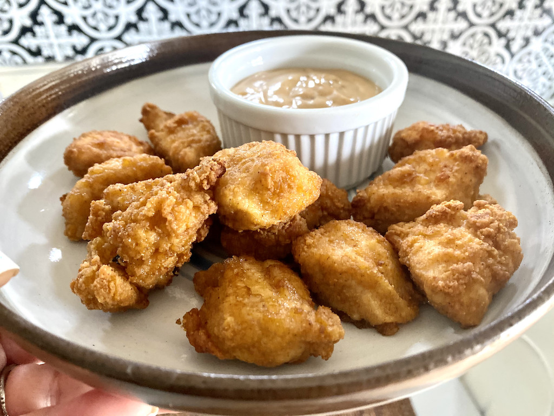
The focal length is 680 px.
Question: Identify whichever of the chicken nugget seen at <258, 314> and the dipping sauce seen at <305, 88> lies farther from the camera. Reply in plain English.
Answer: The more distant is the dipping sauce.

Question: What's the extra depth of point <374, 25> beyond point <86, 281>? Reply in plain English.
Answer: by 5.9 inches

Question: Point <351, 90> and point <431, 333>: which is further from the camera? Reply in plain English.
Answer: That's point <351, 90>.

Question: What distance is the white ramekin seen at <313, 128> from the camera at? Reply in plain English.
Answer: I'd estimate 9.1 inches.

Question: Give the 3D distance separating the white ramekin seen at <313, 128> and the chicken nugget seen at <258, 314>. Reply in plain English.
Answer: Somewhere around 2.9 inches.

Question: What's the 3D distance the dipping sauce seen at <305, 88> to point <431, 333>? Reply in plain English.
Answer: Roughly 4.2 inches.

